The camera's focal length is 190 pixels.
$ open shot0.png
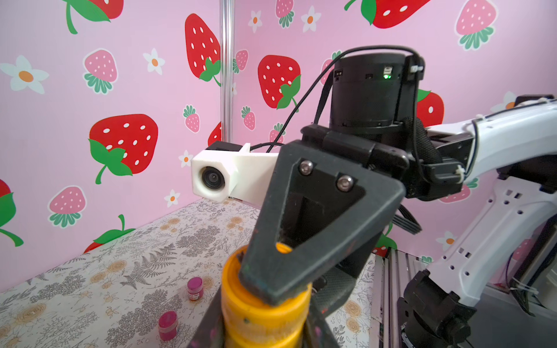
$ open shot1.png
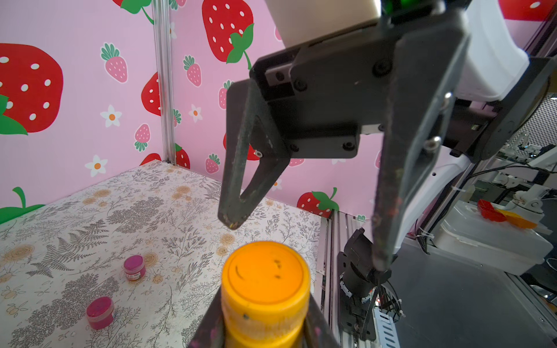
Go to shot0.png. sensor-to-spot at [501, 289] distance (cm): 52
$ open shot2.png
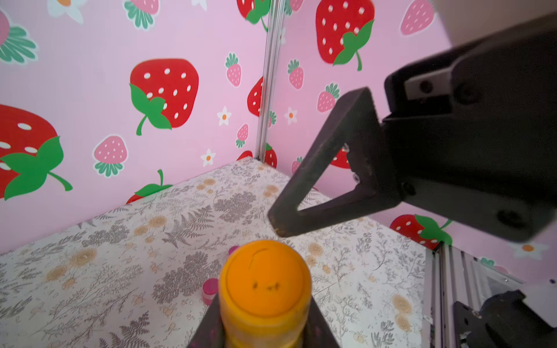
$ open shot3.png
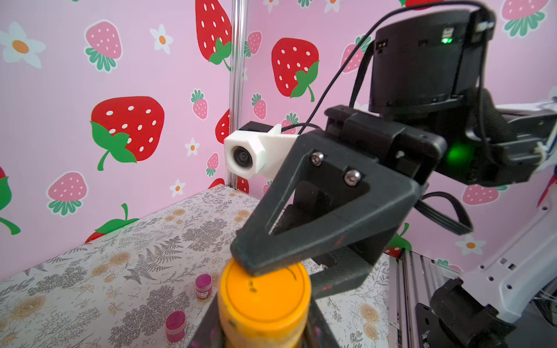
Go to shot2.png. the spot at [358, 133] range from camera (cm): 10
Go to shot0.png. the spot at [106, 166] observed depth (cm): 53
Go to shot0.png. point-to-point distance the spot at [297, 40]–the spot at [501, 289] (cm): 88
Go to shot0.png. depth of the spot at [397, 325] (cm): 42
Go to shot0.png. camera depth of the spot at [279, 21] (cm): 63
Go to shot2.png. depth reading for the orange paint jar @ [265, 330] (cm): 6
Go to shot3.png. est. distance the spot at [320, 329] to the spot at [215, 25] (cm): 80
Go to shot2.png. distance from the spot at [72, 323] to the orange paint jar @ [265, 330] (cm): 43
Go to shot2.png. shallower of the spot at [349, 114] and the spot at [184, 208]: spot at [349, 114]
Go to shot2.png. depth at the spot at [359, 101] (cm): 9
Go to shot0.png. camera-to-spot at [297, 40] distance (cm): 62
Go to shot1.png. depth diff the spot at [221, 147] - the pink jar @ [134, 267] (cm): 38
